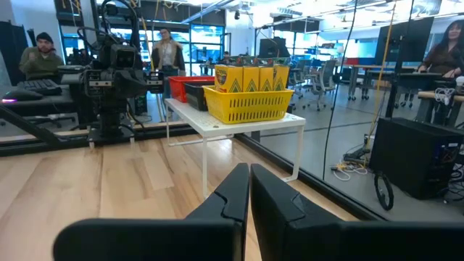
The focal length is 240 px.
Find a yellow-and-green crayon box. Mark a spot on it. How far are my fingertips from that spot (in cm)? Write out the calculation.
Where the fingertips would meet: pixel (252, 172), depth ≈ 10.9 cm
Yellow-and-green crayon box: pixel (266, 71), depth ≈ 42.7 cm
Ahead = object depth - fingertip depth = 42.7 - 10.9 = 31.8 cm
Right of the fingertips ≈ 5.6 cm
Down from the fingertips ≈ -12.9 cm
Straight-line distance = sqrt(ahead^2 + right^2 + down^2) = sqrt(31.8^2 + 5.6^2 + (-12.9)^2) = 34.8 cm
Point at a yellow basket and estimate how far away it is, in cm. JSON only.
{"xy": [234, 107], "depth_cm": 40.5}
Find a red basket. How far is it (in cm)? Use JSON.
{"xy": [177, 80], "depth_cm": 59.9}
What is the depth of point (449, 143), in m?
1.860
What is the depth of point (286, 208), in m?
0.063
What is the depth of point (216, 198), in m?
0.071
